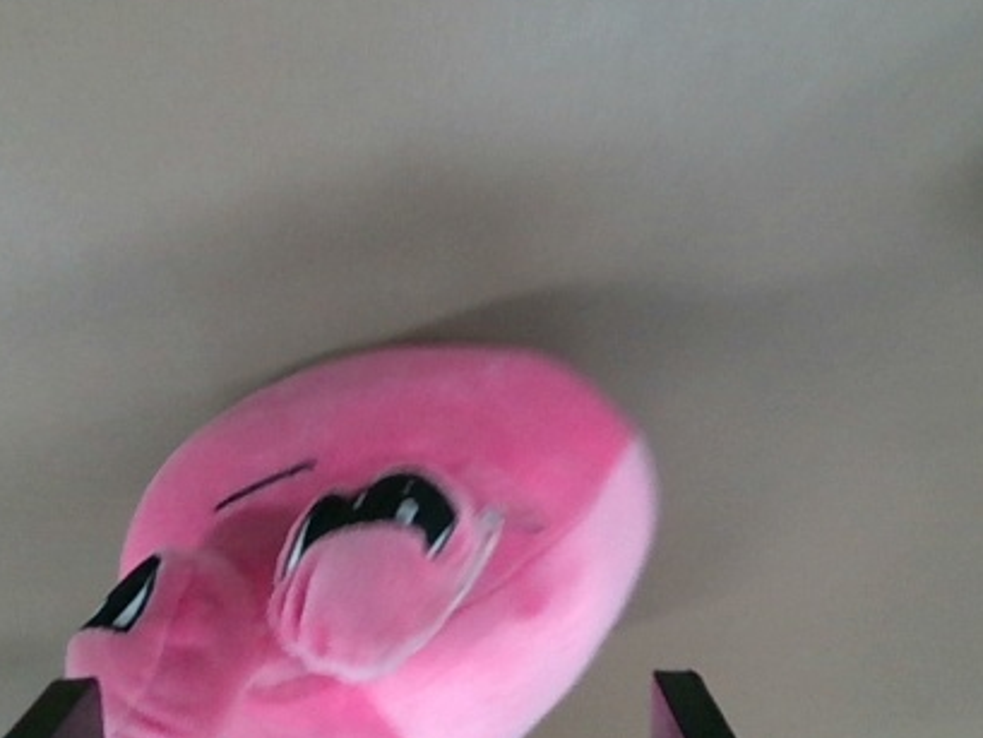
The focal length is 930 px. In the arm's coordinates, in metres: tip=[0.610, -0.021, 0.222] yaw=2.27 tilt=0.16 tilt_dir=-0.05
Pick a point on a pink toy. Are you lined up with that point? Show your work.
Pink toy: at (390, 554)
Spot straight below the gripper: (422, 537)
Offset right in the picture ≈ -0.007 m
Offset up in the picture ≈ -0.001 m
Picture right, in the arm's axes = (cos(yaw), sin(yaw)) = (cos(2.27), sin(2.27)) = (-0.644, 0.765)
Picture up, in the arm's axes = (-sin(yaw), cos(yaw)) = (-0.765, -0.644)
Move = offset right × picture right + offset up × picture up = -0.007 × (-0.644, 0.765) + (-0.001) × (-0.765, -0.644) = (0.005, -0.005) m
Target = tip + move = (0.610, -0.021) + (0.005, -0.005) = (0.615, -0.026) m
Distance to move = √(0.005² + (-0.005)²) = 0.007 m
Lined up (within 0.02 m)? 0.007 < 0.02, so yes
